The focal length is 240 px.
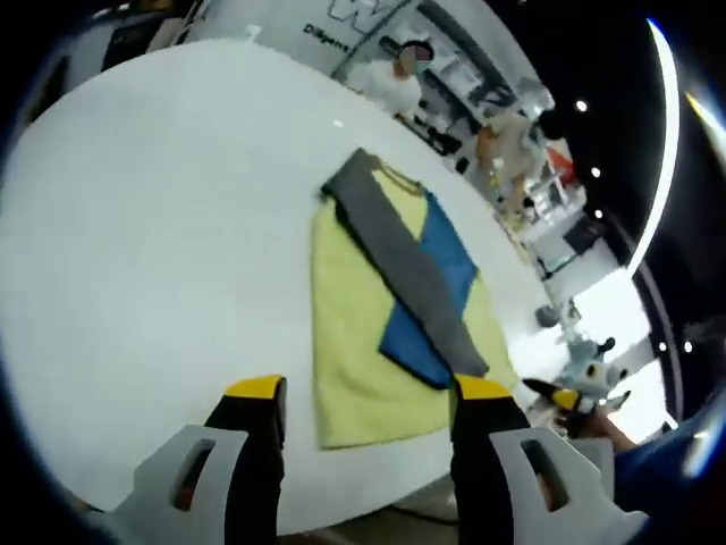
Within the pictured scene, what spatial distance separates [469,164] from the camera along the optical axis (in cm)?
133.4

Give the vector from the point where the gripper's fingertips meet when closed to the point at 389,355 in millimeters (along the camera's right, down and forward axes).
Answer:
(20, 19, 71)

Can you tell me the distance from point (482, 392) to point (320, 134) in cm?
40.7

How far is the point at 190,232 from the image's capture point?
0.436 feet

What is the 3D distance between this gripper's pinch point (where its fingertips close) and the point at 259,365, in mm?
62

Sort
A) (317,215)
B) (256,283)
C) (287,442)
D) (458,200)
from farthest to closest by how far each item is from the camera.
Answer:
1. (458,200)
2. (317,215)
3. (256,283)
4. (287,442)

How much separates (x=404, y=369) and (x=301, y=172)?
237 millimetres

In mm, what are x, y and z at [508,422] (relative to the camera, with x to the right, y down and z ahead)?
(49, 52, 62)

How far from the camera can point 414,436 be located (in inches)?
6.43

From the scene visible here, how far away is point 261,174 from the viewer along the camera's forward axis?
21.0cm

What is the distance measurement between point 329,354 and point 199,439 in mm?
116

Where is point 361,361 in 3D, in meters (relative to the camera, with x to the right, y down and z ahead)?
(-0.006, 0.066, 0.174)

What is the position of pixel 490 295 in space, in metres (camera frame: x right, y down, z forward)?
(0.254, 0.045, 0.456)

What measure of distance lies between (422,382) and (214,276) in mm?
193

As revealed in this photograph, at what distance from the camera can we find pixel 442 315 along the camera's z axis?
280 mm

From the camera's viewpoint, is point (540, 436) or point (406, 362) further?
point (406, 362)

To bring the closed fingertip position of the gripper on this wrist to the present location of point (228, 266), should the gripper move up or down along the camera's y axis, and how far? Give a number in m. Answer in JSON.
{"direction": "up", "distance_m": 0.056}

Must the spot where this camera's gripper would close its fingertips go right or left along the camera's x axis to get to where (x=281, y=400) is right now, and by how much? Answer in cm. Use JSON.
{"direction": "left", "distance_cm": 3.5}

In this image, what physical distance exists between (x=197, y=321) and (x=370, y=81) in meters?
1.657

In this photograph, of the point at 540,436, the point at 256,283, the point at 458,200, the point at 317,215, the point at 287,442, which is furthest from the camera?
the point at 458,200

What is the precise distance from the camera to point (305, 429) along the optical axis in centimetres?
11.9

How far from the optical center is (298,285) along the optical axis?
0.575ft

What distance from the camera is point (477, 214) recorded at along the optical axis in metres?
0.901

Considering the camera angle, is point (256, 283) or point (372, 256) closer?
point (256, 283)

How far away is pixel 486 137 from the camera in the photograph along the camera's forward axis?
1348mm

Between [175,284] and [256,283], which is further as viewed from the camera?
[256,283]

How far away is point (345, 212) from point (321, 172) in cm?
7.3
